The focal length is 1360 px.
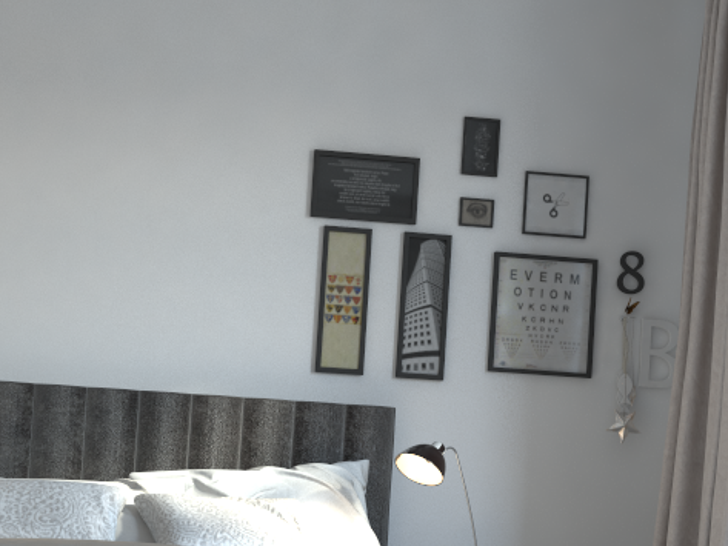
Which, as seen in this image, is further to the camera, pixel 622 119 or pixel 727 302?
pixel 622 119

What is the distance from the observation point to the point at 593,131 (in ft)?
16.0

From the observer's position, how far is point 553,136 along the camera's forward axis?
4851 mm

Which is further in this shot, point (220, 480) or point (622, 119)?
point (622, 119)

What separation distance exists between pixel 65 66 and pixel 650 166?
2049 millimetres

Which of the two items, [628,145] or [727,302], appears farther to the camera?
[628,145]

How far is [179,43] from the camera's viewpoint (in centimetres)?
474

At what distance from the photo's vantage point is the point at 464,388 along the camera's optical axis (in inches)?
185

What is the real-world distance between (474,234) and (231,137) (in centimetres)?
90

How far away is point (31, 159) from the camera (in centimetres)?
463

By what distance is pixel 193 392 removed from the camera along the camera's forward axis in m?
4.59

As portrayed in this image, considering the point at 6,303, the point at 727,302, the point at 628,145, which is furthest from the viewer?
the point at 628,145

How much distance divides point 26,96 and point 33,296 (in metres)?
0.68

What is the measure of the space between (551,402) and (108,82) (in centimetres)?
187

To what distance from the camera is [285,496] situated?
4186mm

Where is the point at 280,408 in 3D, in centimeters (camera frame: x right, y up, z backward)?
(-27, -44, -445)

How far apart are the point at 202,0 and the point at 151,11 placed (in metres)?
0.18

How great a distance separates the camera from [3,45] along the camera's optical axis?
184 inches

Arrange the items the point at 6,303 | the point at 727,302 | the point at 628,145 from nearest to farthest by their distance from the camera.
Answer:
the point at 727,302
the point at 6,303
the point at 628,145

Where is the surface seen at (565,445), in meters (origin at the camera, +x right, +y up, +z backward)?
(0.70, -0.60, -4.71)

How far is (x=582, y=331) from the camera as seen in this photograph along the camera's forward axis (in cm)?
476

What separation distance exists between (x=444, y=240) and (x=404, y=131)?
40 cm

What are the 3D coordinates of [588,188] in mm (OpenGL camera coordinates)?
(785, 291, -4842)
